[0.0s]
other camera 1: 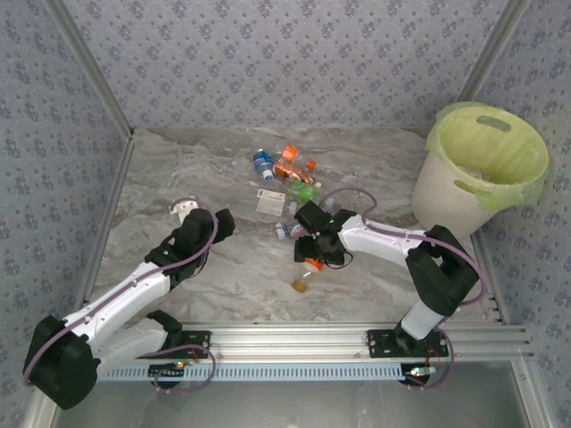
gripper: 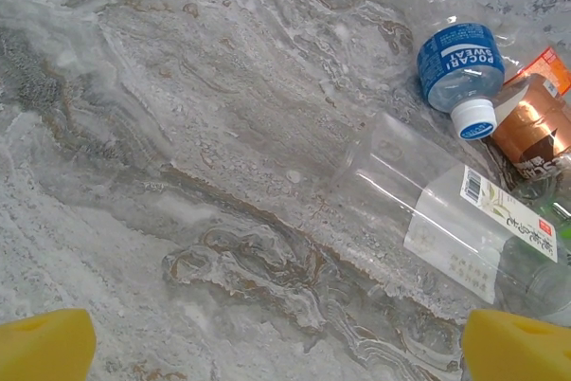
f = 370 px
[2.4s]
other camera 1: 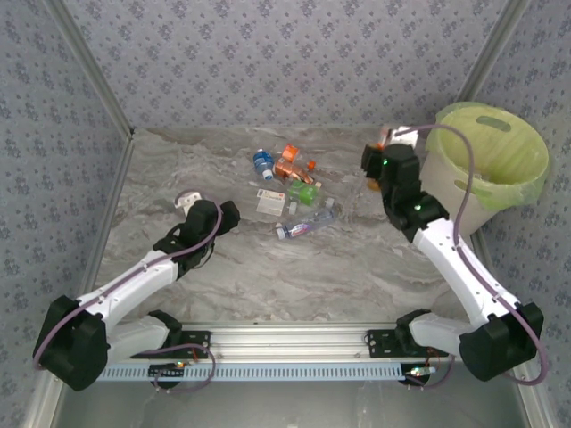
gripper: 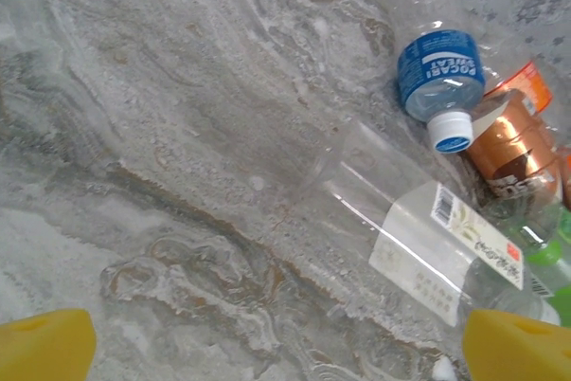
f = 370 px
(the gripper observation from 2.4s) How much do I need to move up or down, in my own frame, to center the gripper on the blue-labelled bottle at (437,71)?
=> up: 1.3 inches
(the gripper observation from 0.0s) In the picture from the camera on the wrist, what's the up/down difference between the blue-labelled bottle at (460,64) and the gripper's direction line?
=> up: 1.4 inches
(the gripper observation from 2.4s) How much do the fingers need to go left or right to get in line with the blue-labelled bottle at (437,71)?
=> right: 4.8 inches
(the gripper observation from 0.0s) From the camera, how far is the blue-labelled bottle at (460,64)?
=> 11.7 inches
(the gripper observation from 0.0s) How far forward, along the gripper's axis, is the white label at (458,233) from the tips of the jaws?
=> 7.1 inches
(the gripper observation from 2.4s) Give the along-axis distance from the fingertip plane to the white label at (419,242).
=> 6.5 inches
